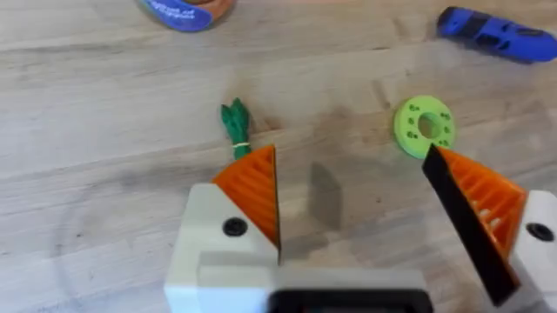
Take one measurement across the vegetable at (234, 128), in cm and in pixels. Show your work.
True size ≈ 3.2 cm
Opposite edges: (226, 131), (249, 124)
Size in the image = √((249 − 226)² + (131 − 124)²) = 24 px
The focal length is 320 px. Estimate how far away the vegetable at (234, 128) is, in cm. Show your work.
Depth = focal length × true size / size in the image = 320 × 3.2 / 24 = 42.7 cm
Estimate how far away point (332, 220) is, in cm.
42.1
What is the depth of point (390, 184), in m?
0.452
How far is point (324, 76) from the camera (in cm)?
46.1
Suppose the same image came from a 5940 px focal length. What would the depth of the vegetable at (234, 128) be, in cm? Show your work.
Depth = focal length × true size / size in the image = 5940 × 3.2 / 24 = 792.0 cm
